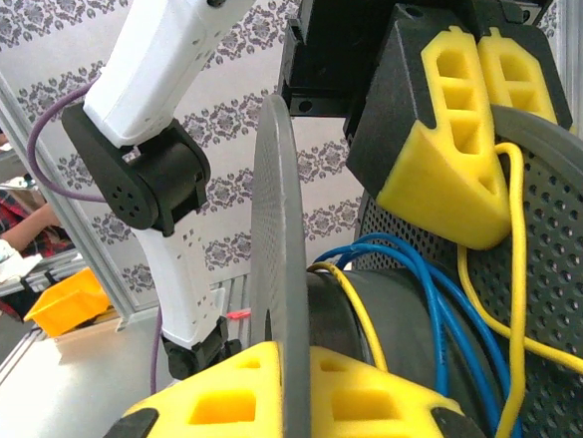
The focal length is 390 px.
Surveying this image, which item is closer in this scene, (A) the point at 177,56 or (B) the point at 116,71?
(A) the point at 177,56

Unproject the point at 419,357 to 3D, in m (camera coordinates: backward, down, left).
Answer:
(-0.123, 0.044, -0.040)

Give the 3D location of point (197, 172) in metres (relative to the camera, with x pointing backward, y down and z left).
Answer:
(-0.409, -0.049, 0.097)

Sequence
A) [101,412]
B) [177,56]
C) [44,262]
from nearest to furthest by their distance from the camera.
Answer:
[177,56]
[101,412]
[44,262]

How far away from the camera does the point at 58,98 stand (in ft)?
2.361

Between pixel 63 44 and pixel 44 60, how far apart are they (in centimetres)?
4.7

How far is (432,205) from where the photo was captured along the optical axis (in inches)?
4.63

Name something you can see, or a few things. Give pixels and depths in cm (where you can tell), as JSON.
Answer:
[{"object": "yellow bin", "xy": [70, 299], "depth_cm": 87.7}, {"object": "yellow cable", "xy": [518, 274]}]

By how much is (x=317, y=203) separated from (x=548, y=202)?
0.742m

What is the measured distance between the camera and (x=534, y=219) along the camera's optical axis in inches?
3.94

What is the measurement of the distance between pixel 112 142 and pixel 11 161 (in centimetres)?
77.3

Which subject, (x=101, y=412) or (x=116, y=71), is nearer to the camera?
(x=116, y=71)

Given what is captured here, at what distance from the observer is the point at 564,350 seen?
9.3 cm

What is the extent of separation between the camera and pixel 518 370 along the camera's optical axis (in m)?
0.099

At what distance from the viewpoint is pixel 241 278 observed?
34.88 inches

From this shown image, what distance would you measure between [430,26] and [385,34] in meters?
0.016

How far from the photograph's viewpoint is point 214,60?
2.314 ft

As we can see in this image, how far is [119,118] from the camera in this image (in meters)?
0.331
